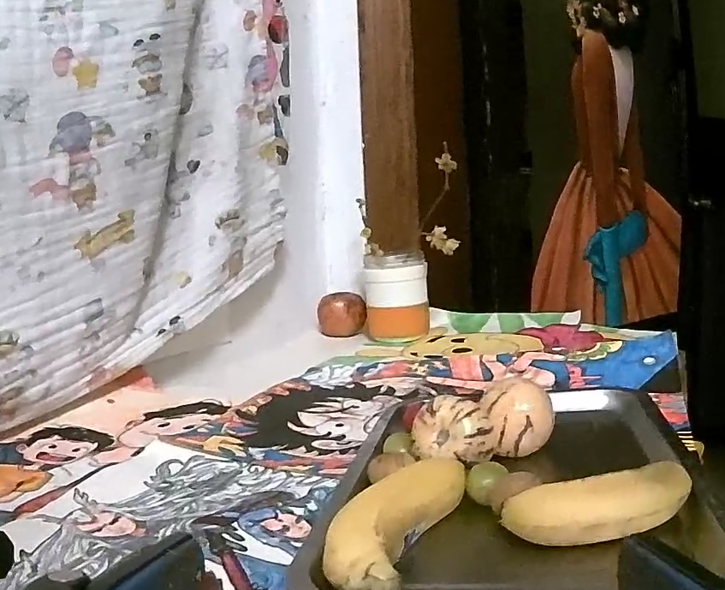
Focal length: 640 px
Hey, which is nearer the camera, the tray located at (x=592, y=564) or the point at (x=228, y=289)?
Closer: the tray located at (x=592, y=564)
I'd like to know the distance between the point at (x=329, y=157) and the point at (x=417, y=306). I need it in meters.
Roughly 0.263 m.
Depth estimate for the point at (x=348, y=516), please. I need it in meters.
Roughly 0.267 m.
Check whether the distance from the camera to the point at (x=417, y=306) is below 1.9 m.
Yes
